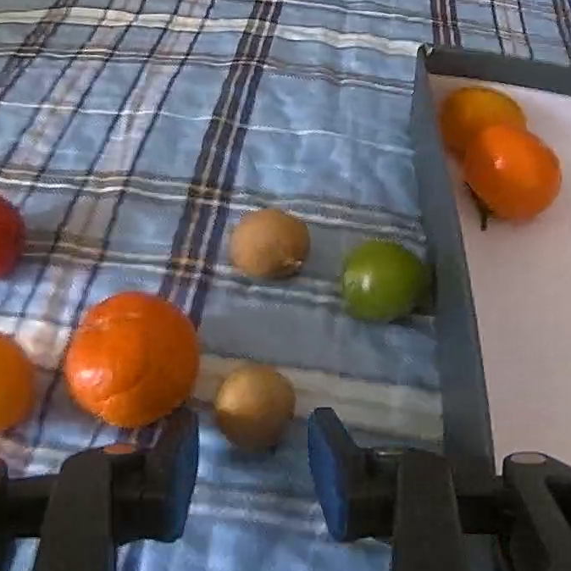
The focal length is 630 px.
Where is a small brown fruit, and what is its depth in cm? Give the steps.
Location: (255, 407)
Edges: (224, 377), (284, 437)
Size in pixels = sqrt((284 - 224)**2 + (437 - 377)**2) = 85 px
True size ~ 2.4 cm
Depth = focal length * true size / size in pixels = 630 * 2.4 / 85 = 17.8 cm
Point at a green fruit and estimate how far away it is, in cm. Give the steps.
Location: (385, 280)
Edges: (340, 280), (430, 280)
Size in pixels = 430 - 340 = 90 px
True size ~ 2.9 cm
Depth = focal length * true size / size in pixels = 630 * 2.9 / 90 = 20.3 cm
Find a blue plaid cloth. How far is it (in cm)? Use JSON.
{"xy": [88, 88], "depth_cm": 29.6}
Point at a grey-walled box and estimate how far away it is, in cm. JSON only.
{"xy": [461, 342], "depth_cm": 15.9}
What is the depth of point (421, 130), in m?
0.238
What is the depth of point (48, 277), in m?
0.217
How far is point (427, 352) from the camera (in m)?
0.196
